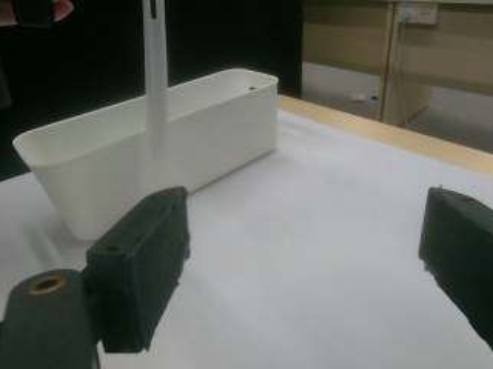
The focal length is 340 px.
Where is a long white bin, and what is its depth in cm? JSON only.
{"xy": [94, 166], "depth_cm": 29.2}
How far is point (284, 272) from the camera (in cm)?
28.4
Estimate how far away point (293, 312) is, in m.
0.251
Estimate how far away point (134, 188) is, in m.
0.328
